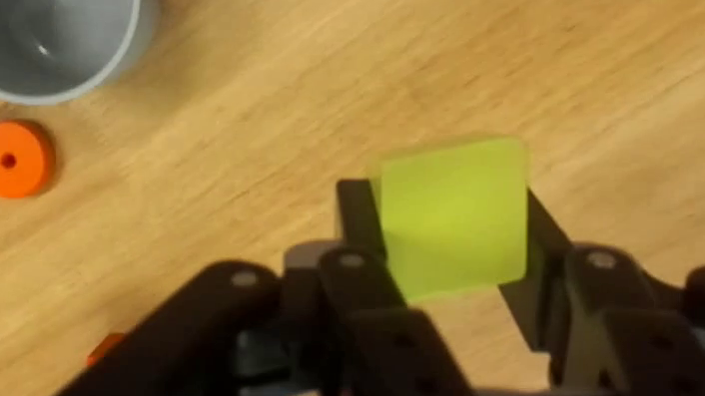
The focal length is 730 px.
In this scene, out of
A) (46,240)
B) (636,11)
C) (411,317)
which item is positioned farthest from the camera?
(46,240)

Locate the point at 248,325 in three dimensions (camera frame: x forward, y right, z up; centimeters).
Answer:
(11.2, -1.6, -1.9)

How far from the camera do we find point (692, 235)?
1.127ft

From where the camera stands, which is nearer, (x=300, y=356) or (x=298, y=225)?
(x=300, y=356)

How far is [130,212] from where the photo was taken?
0.34 meters

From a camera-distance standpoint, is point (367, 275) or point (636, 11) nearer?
point (367, 275)

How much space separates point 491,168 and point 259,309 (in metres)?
0.06

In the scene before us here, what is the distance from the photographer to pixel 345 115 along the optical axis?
335mm

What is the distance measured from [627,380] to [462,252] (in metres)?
0.06

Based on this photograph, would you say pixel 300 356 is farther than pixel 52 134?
No

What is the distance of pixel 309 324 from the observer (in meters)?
0.12

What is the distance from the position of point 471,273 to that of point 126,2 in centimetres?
23.7

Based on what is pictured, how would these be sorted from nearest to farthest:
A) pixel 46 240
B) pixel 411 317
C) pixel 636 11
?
pixel 411 317 < pixel 636 11 < pixel 46 240

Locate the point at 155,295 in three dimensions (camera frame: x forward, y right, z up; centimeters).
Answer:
(35.3, -9.6, -4.7)

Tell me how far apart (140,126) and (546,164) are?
188 mm

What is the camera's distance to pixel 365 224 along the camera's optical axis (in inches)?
5.70

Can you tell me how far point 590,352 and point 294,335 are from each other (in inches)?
1.76

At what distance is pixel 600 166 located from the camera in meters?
0.34

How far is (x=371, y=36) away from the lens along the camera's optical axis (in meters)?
0.33

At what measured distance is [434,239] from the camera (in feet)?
0.49

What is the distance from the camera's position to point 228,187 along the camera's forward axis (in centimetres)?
34.2

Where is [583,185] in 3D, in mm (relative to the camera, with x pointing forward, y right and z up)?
(340, 104, 6)

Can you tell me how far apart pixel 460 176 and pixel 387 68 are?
0.19 metres
